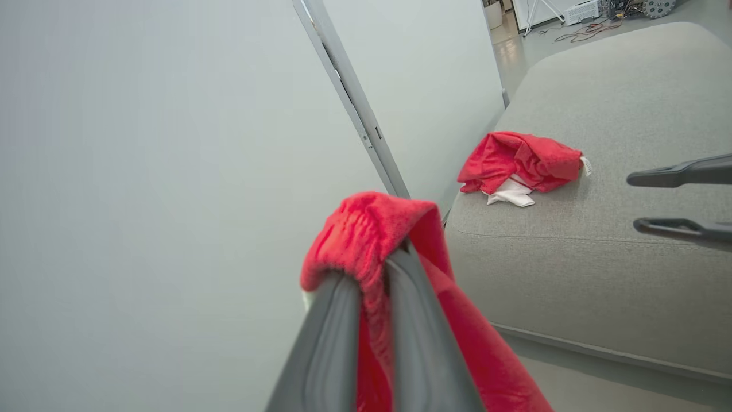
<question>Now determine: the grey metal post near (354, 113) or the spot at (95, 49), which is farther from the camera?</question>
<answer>The grey metal post near (354, 113)</answer>
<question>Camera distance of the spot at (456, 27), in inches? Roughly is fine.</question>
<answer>42 inches</answer>
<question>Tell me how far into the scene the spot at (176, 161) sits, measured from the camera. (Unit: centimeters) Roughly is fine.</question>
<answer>43 centimeters</answer>
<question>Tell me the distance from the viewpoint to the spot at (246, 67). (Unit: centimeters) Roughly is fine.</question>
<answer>51 centimeters</answer>
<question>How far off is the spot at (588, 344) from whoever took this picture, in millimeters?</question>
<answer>466 millimeters</answer>
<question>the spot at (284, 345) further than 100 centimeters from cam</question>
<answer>No</answer>
